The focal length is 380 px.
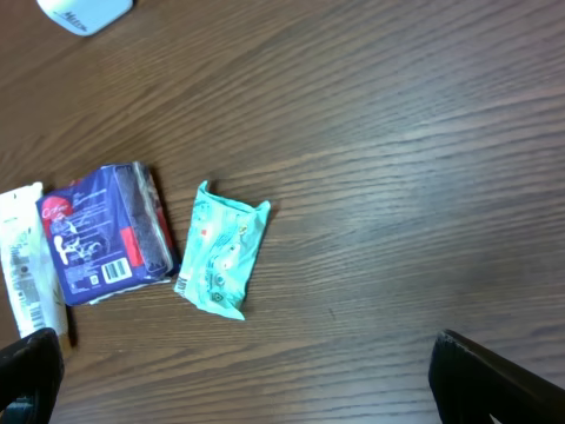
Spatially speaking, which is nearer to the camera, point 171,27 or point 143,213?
point 143,213

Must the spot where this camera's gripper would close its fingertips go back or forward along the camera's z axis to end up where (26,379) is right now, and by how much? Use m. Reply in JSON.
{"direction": "back", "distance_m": 0.019}

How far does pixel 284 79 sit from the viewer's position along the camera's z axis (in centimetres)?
35.2

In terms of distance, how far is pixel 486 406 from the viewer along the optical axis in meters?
0.079

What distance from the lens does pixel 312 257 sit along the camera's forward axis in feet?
1.133

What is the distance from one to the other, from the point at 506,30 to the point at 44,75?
50.1 cm

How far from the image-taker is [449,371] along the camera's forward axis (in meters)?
0.091

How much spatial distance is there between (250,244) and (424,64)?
207mm

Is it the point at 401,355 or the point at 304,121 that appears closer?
the point at 401,355

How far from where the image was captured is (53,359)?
0.087 meters

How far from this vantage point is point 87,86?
0.435 metres

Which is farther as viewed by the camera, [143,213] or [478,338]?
[143,213]

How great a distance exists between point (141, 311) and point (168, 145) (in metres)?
0.185

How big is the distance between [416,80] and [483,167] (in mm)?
85

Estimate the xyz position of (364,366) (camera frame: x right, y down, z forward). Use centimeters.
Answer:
(6.8, 13.1, 33.1)

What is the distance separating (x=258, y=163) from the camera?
36.2cm

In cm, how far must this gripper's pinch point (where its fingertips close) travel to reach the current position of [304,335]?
26.7

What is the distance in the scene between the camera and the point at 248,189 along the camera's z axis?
0.366 m

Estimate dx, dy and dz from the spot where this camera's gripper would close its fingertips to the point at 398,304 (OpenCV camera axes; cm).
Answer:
(10.3, 4.1, 22.8)

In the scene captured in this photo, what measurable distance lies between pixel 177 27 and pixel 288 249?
25.9 cm

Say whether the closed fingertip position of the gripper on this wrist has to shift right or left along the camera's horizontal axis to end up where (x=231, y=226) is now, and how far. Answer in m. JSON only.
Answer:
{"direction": "left", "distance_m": 0.037}

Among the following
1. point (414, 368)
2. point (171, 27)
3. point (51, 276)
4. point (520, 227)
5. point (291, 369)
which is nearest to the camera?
point (520, 227)

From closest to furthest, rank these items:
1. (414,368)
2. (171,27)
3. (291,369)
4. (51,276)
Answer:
(414,368) → (291,369) → (171,27) → (51,276)

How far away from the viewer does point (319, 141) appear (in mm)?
342

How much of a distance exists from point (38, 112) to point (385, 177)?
1.437ft

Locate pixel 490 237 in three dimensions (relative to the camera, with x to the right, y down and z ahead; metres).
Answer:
(0.154, 0.019, 0.300)

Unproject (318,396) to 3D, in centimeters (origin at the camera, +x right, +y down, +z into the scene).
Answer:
(3.1, 16.4, 34.5)
